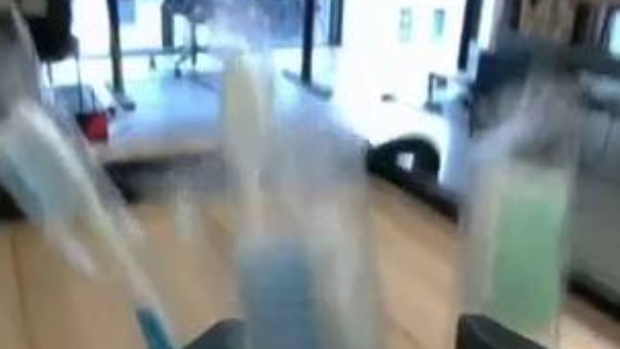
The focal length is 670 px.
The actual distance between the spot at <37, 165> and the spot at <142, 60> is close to 4.4 meters.
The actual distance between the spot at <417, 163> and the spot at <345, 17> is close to 4.5 meters.
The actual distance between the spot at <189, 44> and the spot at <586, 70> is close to 2.4 meters.
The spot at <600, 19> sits 3.7 meters from the camera.
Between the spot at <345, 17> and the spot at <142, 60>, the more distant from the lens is the spot at <345, 17>.
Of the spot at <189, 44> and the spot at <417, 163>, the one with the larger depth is the spot at <189, 44>.
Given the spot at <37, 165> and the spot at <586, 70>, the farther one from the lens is the spot at <586, 70>.
